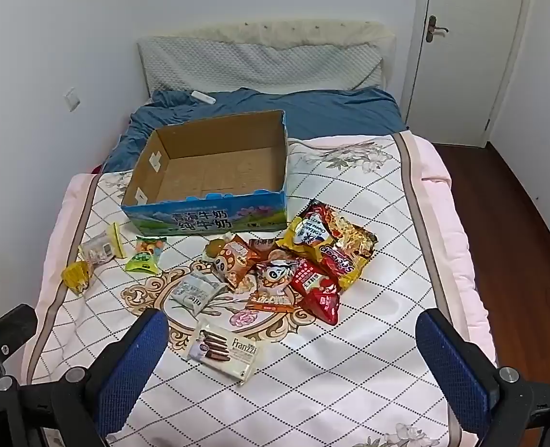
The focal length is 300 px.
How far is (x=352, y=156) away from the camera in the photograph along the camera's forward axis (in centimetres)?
62.1

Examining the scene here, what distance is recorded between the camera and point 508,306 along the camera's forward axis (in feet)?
3.86

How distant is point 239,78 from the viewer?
1.65 meters

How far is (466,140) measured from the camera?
6.603ft

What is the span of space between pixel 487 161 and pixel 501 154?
0.491 ft

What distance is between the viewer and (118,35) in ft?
4.14

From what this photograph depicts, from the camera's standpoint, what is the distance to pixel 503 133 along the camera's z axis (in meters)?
1.79

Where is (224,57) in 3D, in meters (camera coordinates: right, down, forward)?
(-0.307, -0.986, 1.558)

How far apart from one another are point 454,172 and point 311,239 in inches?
72.09

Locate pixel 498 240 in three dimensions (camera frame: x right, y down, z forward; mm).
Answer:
(1353, 103, 1441)

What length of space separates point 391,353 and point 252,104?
1.49m

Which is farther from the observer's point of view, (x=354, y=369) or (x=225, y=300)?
(x=225, y=300)

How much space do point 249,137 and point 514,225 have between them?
183.4 cm

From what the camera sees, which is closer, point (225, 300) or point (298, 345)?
point (298, 345)

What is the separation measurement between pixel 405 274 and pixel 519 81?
2.12 m

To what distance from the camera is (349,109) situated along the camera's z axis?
1.49 meters

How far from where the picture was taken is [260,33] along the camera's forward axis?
1467mm

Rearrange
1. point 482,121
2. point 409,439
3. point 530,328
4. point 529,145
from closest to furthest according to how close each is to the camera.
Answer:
1. point 409,439
2. point 530,328
3. point 529,145
4. point 482,121

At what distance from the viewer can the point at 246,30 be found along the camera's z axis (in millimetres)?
1455

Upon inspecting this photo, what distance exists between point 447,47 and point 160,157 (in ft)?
6.14

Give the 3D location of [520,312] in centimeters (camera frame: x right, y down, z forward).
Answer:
(130.9, 47.7, 114.2)

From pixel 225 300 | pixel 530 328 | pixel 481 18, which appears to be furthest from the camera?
pixel 481 18

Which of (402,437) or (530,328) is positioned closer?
(402,437)
